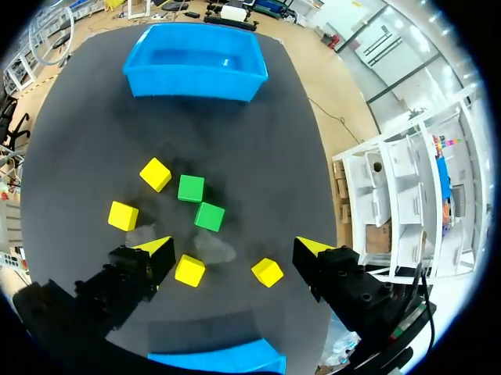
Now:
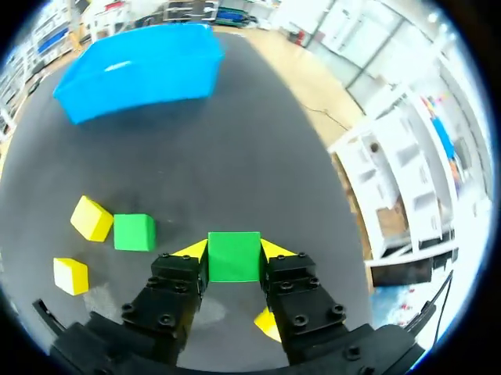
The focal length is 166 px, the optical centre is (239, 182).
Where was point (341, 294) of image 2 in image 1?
hidden
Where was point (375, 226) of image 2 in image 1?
[361, 239]
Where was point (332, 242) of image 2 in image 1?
[314, 226]
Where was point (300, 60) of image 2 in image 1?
[329, 65]
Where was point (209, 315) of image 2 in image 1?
[223, 256]
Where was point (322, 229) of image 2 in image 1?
[308, 215]
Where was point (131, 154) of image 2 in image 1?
[190, 134]
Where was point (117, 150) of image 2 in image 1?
[178, 128]
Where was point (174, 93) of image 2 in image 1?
[226, 94]
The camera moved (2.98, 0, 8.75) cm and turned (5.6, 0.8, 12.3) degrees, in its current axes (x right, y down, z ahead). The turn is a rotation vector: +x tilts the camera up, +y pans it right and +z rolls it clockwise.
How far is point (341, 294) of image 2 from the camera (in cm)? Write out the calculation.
Match in image 1: hidden, so can't triangulate
Depth by eye ~ 15.3 cm
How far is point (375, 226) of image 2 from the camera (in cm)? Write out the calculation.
Match in image 1: (361, 239)
Lens distortion: too large to triangulate
Depth by eye ~ 97.8 cm
